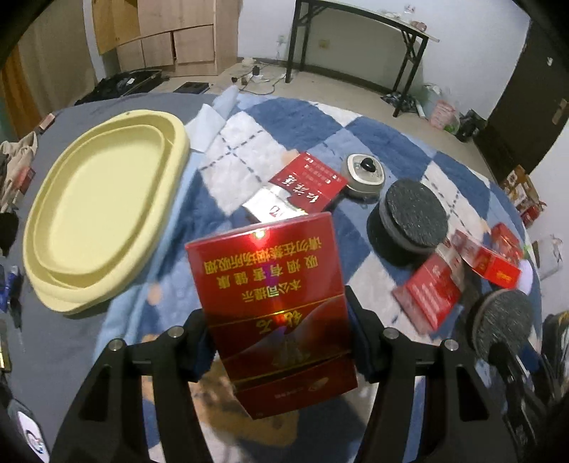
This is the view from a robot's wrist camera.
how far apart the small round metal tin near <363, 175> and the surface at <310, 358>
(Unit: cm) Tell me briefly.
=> Approximately 17.1 centimeters.
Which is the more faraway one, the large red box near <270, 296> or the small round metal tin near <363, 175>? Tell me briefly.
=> the small round metal tin
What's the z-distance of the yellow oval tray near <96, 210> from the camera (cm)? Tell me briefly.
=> Close to 19.2 centimeters.
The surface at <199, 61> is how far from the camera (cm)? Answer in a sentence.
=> It's roughly 118.0 centimeters from the lens.
